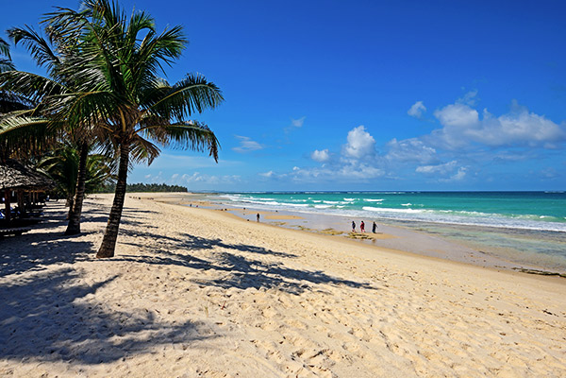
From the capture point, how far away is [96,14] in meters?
6.45

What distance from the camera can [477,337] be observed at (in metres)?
4.87

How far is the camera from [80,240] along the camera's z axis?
9.16m

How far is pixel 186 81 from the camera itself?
7273mm

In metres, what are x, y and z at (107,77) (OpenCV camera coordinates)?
(-3.94, -2.48, 6.18)

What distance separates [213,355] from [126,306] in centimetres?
194

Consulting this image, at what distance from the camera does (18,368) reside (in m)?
2.89

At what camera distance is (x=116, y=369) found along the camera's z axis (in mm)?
3004

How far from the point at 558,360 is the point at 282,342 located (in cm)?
447

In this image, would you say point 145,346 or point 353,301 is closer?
point 145,346

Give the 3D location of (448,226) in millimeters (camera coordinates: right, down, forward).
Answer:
(16297, 3668, 27188)

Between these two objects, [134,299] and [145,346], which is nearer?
[145,346]

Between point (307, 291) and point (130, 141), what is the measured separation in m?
5.87

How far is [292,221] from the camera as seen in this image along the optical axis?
30.5 m

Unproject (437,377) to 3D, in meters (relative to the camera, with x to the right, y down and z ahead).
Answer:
(2.04, 2.49, 3.65)

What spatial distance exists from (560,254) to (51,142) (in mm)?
23729

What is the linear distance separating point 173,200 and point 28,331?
7078cm

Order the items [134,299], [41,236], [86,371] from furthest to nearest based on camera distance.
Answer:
[41,236]
[134,299]
[86,371]

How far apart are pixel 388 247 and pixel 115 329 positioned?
1632 centimetres

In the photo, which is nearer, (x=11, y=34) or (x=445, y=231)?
(x=11, y=34)

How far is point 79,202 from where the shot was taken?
9977 millimetres

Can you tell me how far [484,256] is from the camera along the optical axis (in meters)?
14.9

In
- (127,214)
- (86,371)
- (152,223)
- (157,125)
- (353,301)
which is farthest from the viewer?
(127,214)
